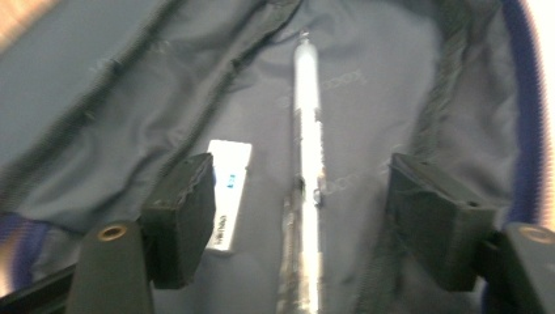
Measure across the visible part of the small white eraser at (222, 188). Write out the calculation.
Actual span ~ 4.4 cm
Edge pixels: (212, 251), (231, 141)
Span in the image = sqrt((231 - 212)**2 + (251 - 141)**2) = 112 px
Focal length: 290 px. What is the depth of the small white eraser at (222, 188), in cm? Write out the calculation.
Depth = focal length * actual span / span in the image = 290 * 4.4 / 112 = 11.4 cm
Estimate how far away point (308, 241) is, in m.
0.102
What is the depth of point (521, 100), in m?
0.097
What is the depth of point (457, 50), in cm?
12.2
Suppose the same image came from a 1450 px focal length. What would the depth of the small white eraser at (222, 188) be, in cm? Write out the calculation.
Depth = focal length * actual span / span in the image = 1450 * 4.4 / 112 = 57.0 cm
